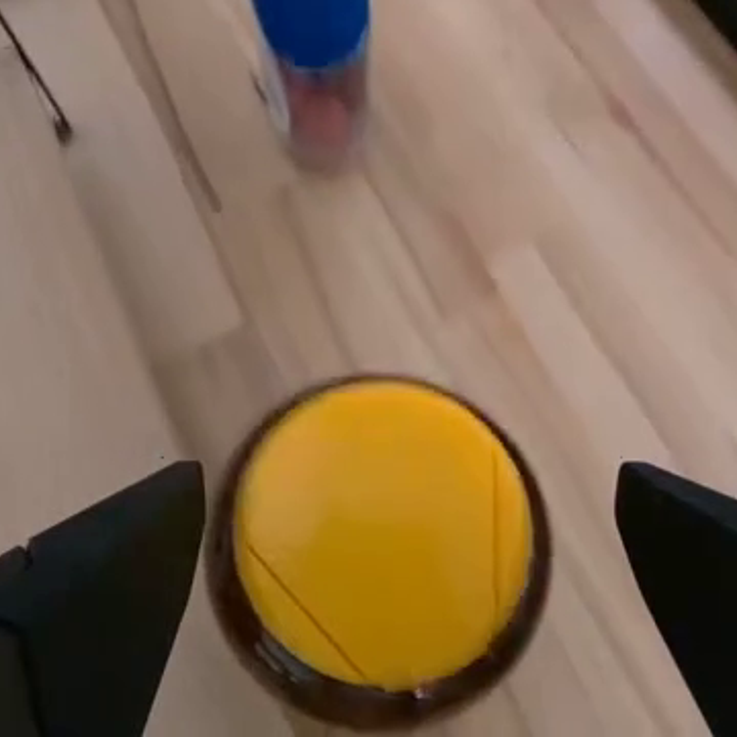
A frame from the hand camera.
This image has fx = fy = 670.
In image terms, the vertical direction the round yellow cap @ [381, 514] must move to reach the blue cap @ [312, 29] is up.
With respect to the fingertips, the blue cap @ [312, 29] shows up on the left side of the frame.
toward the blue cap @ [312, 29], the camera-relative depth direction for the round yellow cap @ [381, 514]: farther
